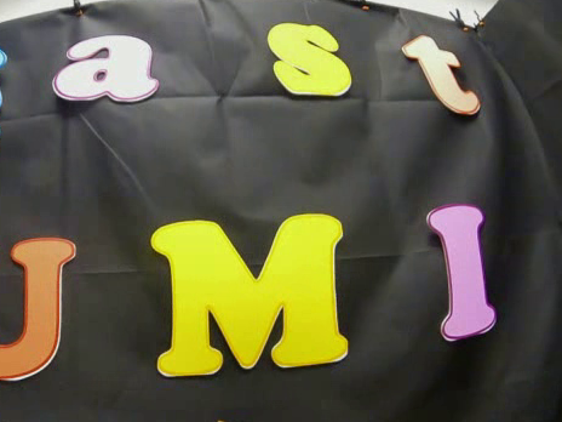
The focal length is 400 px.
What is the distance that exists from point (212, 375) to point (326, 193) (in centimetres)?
40.2

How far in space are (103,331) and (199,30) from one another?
0.705 metres

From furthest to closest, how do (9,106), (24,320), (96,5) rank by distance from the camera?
(96,5)
(9,106)
(24,320)

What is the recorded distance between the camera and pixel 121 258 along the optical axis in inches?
21.64

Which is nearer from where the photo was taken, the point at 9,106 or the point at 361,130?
the point at 9,106

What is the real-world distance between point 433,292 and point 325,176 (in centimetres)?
31.6

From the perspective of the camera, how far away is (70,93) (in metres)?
0.608

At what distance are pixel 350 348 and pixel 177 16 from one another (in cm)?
82.8

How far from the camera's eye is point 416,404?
2.112ft

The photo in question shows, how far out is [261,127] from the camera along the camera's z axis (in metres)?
0.692

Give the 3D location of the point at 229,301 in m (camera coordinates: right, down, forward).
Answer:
(-0.078, 0.160, 0.585)

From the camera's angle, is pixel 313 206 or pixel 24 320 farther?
pixel 313 206

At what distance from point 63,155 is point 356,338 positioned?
62.6cm

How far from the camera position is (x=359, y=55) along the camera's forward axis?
0.820m

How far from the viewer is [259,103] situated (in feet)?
2.320

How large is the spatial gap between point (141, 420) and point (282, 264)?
1.209 feet

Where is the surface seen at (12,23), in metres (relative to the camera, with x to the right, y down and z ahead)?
(-0.532, -0.531, 0.631)

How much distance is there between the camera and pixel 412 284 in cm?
69.0

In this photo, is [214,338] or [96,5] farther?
[96,5]

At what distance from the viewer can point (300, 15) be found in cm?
82.2

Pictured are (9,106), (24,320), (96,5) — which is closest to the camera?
(24,320)

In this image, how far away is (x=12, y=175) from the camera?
0.531m

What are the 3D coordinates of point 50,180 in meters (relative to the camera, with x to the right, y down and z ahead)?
(-0.374, -0.070, 0.551)
